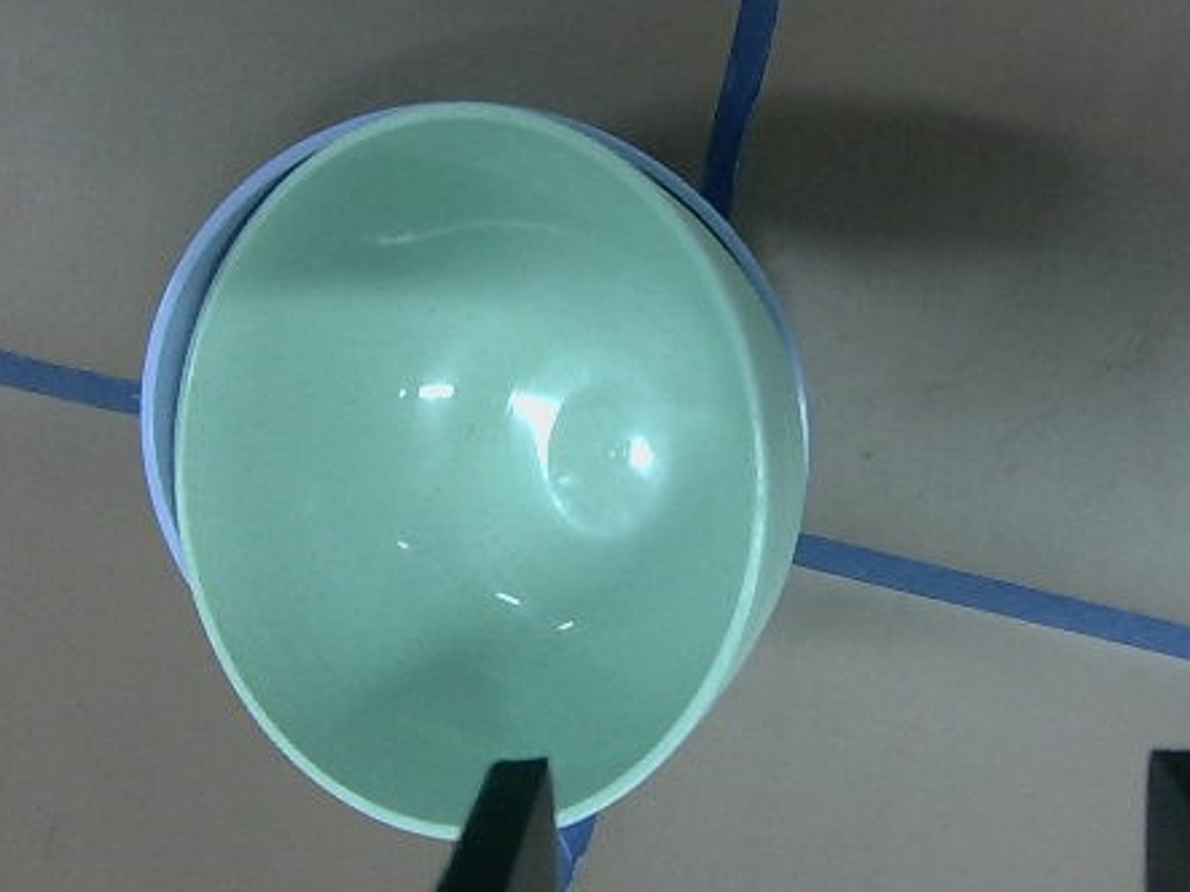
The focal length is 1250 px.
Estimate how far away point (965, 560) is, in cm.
35.4
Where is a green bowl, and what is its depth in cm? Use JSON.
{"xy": [476, 460], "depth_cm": 33.8}
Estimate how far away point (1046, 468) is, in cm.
34.8
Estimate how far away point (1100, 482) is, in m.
0.349
